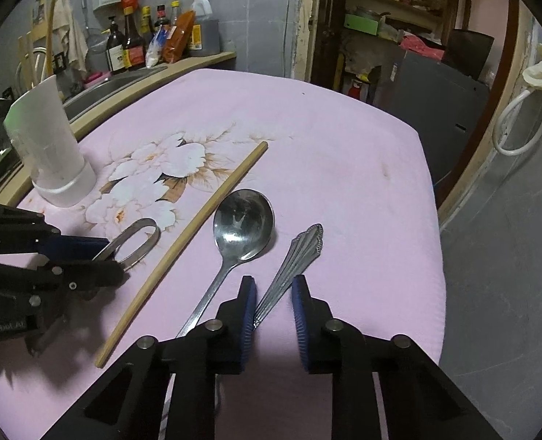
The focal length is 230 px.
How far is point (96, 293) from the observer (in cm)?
11.6

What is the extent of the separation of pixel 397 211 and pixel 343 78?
1742 mm

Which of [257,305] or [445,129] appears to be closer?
[257,305]

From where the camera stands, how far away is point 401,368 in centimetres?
5.0

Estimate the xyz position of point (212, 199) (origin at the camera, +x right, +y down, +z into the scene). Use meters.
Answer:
(-0.046, -0.016, 0.170)

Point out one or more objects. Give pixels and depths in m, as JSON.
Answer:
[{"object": "ornate handle", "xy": [290, 266], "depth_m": 0.135}]

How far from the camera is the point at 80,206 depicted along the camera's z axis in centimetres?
16.4

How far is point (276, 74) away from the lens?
2.122 ft

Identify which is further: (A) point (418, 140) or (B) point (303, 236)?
(A) point (418, 140)

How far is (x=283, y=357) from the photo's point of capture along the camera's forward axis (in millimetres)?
101

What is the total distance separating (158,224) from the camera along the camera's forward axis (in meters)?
0.156

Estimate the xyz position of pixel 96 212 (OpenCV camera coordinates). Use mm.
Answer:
(-154, -7, 155)

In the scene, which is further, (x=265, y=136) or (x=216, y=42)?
(x=216, y=42)

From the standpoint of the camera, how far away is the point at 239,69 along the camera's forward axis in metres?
0.666

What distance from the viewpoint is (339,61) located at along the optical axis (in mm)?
1256

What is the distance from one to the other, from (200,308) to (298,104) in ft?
0.923

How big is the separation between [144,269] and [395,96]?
112.7 centimetres

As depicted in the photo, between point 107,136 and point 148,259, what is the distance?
239 millimetres
